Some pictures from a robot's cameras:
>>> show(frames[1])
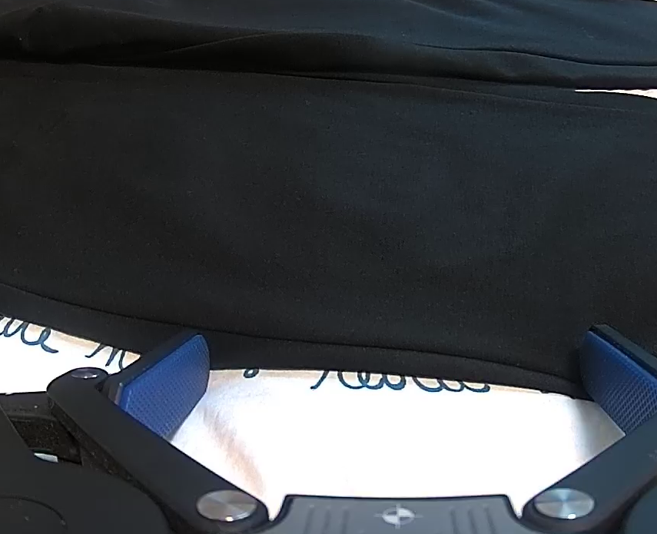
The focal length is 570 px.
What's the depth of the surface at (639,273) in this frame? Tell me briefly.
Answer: I'd say 14.0 cm.
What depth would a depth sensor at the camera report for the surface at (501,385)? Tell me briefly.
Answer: Approximately 12.5 cm.
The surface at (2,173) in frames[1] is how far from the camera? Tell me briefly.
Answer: Looks like 18.3 cm.
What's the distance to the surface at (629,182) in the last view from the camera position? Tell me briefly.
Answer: 16.1 cm or so.
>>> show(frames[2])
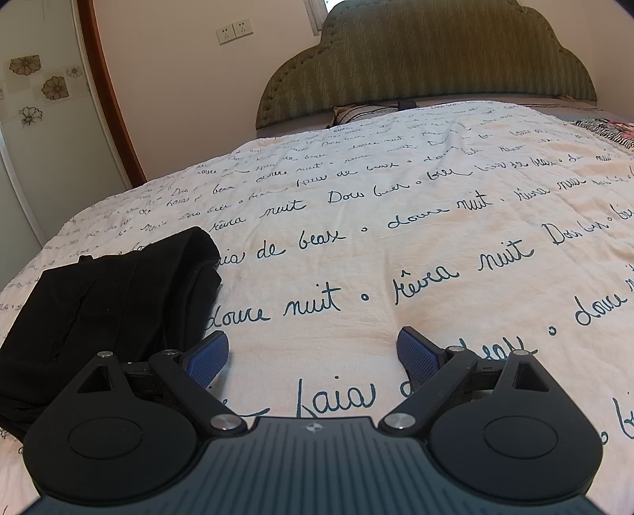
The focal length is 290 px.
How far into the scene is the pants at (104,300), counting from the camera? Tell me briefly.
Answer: The pants at (104,300) sits about 15.2 cm away.
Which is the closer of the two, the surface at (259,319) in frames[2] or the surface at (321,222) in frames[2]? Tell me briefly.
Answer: Pretty sure it's the surface at (259,319) in frames[2].
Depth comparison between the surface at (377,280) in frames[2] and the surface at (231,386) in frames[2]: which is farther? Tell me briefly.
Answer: the surface at (377,280) in frames[2]
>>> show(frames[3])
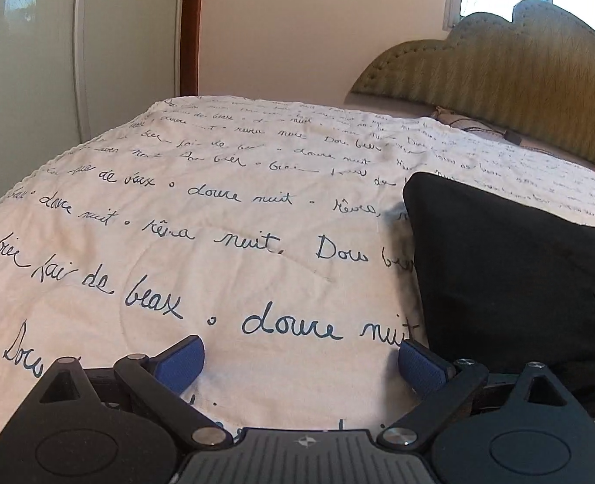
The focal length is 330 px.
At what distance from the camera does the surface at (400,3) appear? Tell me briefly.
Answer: The camera is 110.3 cm from the surface at (400,3).
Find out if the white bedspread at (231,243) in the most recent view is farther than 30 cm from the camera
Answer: No
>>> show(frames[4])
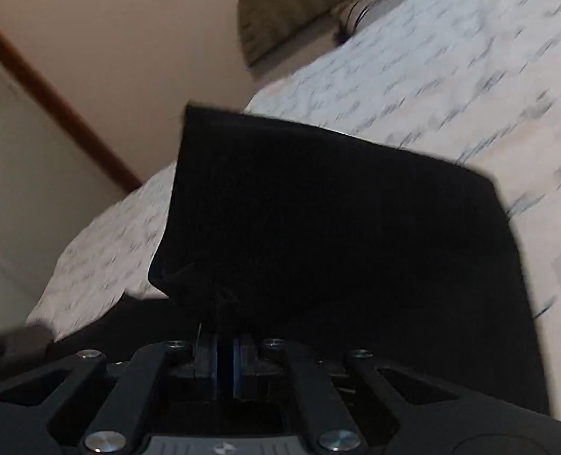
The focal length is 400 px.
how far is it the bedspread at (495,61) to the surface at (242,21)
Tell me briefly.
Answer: I get 119.1 cm.
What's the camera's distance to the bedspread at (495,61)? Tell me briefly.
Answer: Its depth is about 31.5 cm.
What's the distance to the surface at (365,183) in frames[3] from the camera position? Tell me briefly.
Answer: That's 31.0 cm.
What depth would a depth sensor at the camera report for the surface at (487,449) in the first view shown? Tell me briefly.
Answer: It's roughly 11.4 cm from the lens.
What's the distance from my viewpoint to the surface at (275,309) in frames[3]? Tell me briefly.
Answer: I'd say 16.4 cm.
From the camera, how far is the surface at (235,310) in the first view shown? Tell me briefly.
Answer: About 14.2 cm from the camera.
